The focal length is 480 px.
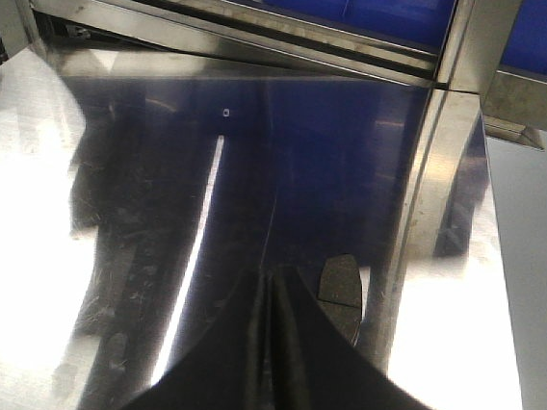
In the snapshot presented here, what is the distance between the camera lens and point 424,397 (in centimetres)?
32.4

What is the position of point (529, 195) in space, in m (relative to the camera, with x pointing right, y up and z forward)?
(0.786, 0.029, 1.483)

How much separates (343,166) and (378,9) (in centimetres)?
29.5

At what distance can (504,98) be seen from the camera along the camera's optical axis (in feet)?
2.140

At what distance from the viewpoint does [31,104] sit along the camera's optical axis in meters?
0.551

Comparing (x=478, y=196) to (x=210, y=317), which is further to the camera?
(x=478, y=196)

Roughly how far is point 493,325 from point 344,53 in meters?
0.420

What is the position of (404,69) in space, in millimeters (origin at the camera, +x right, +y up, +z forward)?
(180, 185, 647)

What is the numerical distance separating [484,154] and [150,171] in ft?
1.152

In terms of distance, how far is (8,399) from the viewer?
1.020 ft

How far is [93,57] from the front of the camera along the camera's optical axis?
0.638 metres

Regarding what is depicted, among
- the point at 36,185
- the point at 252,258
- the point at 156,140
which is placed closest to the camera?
the point at 252,258

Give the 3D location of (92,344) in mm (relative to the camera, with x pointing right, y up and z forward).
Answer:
(-128, -98, 341)

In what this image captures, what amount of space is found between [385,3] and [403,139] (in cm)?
23.7

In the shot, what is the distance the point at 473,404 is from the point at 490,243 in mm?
151

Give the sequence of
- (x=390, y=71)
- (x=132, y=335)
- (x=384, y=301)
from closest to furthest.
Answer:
(x=132, y=335)
(x=384, y=301)
(x=390, y=71)

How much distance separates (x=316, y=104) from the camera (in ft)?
1.895

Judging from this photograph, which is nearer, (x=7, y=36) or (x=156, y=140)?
(x=156, y=140)

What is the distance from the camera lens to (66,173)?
0.467 meters

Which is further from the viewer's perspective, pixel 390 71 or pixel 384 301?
pixel 390 71

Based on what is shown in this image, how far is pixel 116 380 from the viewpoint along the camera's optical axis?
324 millimetres

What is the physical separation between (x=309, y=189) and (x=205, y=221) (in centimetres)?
10.8

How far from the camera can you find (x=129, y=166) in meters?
0.478
